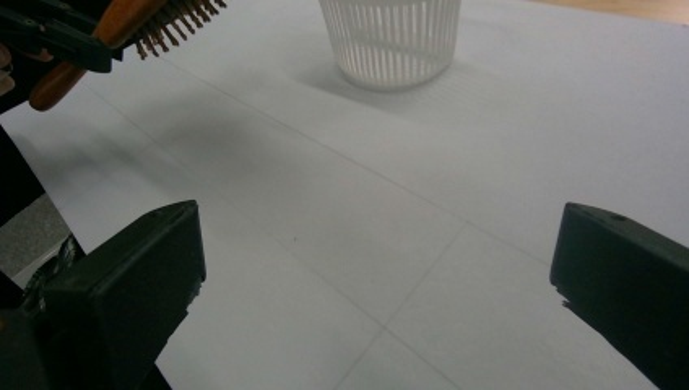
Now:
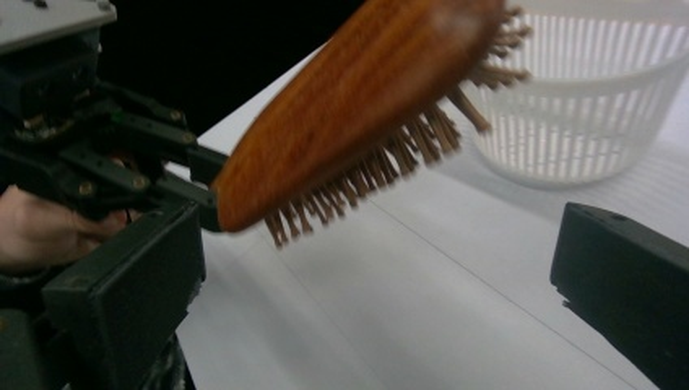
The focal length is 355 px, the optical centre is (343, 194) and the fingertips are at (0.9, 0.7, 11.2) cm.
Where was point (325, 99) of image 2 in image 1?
out of view
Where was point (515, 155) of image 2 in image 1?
[361, 65]
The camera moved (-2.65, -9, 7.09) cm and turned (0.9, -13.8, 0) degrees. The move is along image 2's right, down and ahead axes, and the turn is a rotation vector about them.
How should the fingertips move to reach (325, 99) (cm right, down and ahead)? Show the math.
Same point in image 1: out of view, so can't triangulate
Estimated depth ≈ 10.0 cm
Right of the camera = (x − centre x) × depth / focal length = (325 − 343) × 10.0 / 355 = -0.5 cm
Down from the camera = (y − centre y) × depth / focal length = (99 − 194) × 10.0 / 355 = -2.7 cm
From the fingertips = (right, down, depth) − fingertips = (-0.5, -2.7, 10.0) − (0.9, 0.7, 11.2) = (-1.4, -3.4, -1.2) cm
Is that point where the fingertips would close? no
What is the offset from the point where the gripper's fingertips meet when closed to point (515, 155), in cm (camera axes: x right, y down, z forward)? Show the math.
Same point in image 1: (361, 65)
Lens distortion: small
Corrected for the turn = (361, 65) rotated by (-0.9, 13.8, 0) degrees = (449, 66)
Shift in y = 66 − 155 = -89 px
Pixels from centre = 66 − 194 = -128 px
Depth = (focal length × move down − pixels from centre × move ahead) / shift = (355 × (-9) − (-128) × 7.09) / (-89) = (-3195 − (-907.52)) / (-89) = -2287.48 / (-89) = 25.7 cm
Right of the camera ≈ 12.6 cm
Down from the camera ≈ -2.9 cm
From the fingertips = (right, down, depth) − fingertips = (12.6, -2.9, 25.7) − (0.9, 0.7, 11.2) = (11.7, -3.6, 14.5) cm
Is that point where the fingertips would close? no
